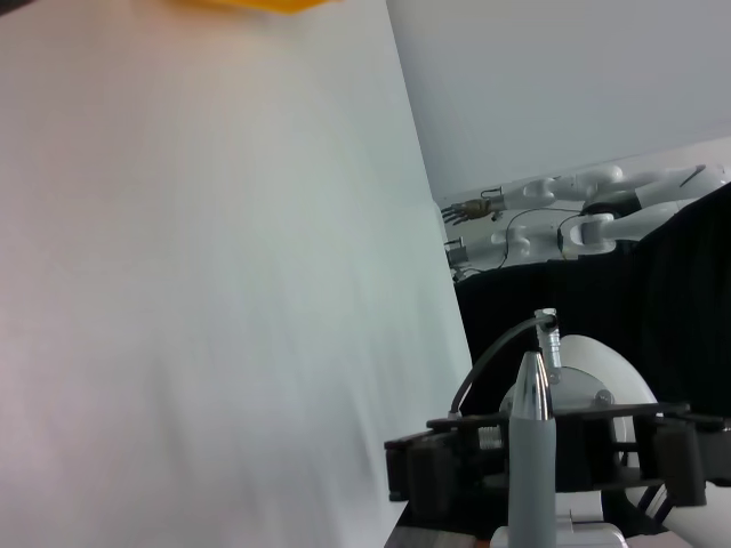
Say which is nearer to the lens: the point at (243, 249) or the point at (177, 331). point at (177, 331)
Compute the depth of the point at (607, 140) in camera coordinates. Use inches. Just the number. 28.6
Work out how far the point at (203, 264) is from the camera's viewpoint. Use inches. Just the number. 14.7
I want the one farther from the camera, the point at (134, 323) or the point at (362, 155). point at (362, 155)
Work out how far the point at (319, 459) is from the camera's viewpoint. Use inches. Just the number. 17.7
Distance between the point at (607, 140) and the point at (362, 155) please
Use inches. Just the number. 11.4
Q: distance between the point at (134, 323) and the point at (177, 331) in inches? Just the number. 1.1
